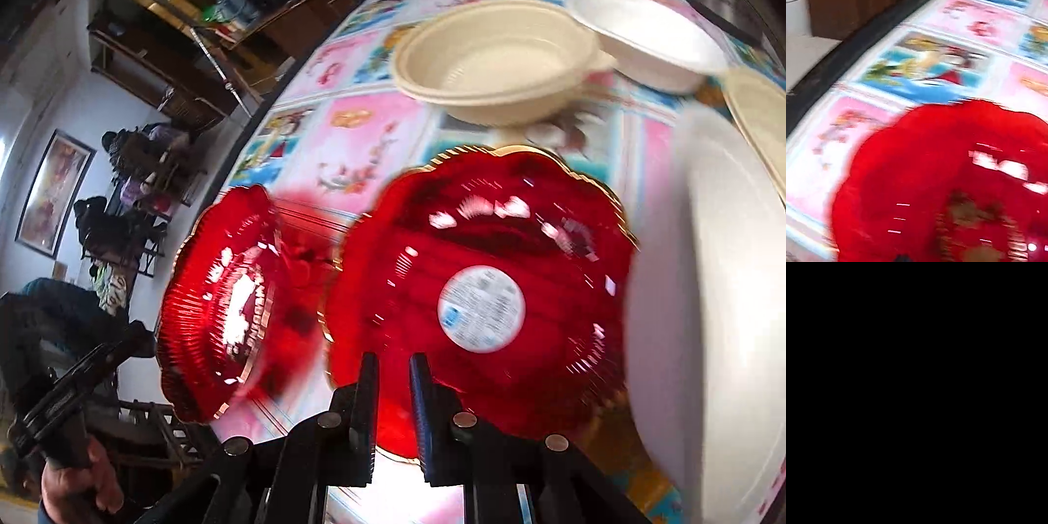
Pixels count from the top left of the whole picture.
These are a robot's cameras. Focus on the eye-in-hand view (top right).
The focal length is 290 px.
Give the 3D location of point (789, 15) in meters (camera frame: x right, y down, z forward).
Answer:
(-0.893, -0.804, 1.691)

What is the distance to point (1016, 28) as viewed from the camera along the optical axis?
0.413m

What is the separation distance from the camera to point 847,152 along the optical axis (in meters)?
0.256

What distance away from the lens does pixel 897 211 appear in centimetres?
20.5

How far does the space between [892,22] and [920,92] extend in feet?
0.538

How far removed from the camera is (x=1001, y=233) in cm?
20.2

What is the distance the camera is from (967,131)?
9.20 inches

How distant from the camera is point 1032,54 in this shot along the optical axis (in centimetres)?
36.9

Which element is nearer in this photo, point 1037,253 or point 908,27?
point 1037,253

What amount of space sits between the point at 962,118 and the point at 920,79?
0.107 metres

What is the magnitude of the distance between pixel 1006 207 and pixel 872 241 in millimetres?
110

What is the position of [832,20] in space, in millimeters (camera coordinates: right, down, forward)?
(-552, -697, 1639)

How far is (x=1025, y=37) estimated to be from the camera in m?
0.399

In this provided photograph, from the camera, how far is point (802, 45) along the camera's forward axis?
1724mm

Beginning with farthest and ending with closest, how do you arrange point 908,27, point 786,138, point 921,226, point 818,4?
point 818,4 → point 908,27 → point 786,138 → point 921,226

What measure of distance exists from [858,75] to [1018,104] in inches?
7.28

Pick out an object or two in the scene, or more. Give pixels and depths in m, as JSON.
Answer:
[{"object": "desk", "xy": [873, 114], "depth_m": 0.286}, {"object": "large red scalloped plate", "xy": [975, 207], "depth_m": 0.217}]

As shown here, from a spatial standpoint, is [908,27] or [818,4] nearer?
[908,27]
